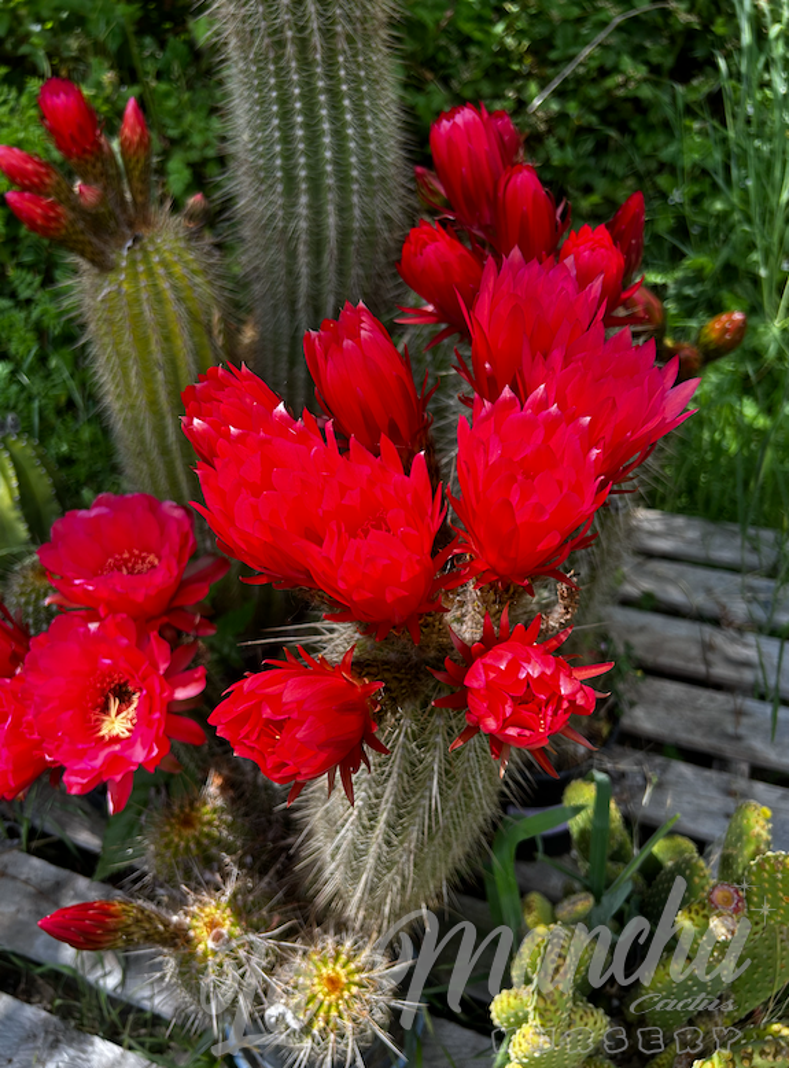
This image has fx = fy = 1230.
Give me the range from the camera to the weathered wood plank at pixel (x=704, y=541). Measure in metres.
1.107 m
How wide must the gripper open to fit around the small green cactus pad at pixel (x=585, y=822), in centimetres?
3.5 cm
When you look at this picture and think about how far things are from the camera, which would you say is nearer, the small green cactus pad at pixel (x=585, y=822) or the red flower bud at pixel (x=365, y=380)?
The red flower bud
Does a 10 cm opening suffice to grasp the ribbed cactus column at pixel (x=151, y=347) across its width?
Yes
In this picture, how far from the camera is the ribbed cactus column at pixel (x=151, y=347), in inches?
32.2 in
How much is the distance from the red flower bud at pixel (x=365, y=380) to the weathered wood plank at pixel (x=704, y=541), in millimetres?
615 mm
